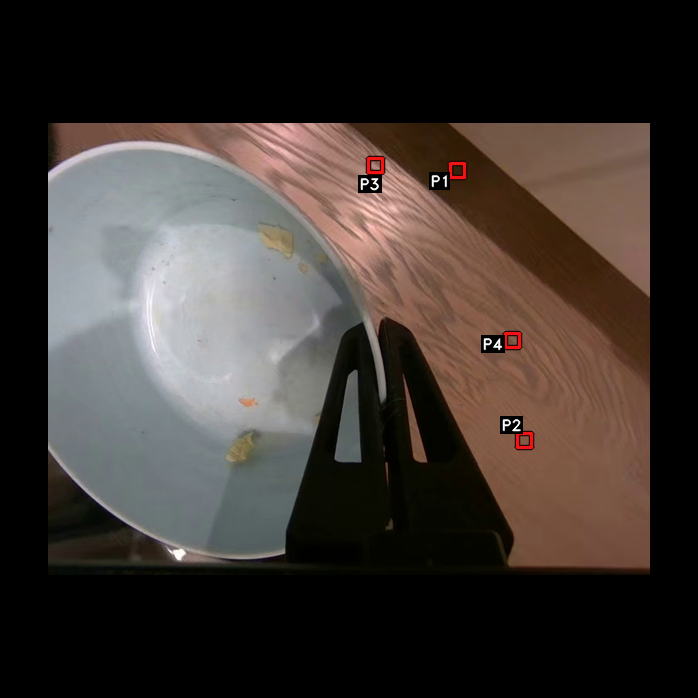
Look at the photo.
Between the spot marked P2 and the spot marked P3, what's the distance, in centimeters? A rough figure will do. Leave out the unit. 51
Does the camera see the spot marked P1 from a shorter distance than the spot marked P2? yes
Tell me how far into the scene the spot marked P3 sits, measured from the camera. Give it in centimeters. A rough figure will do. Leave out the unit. 59
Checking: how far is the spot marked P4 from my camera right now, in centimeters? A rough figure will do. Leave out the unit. 66
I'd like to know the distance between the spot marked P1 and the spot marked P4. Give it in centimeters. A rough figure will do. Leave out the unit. 28
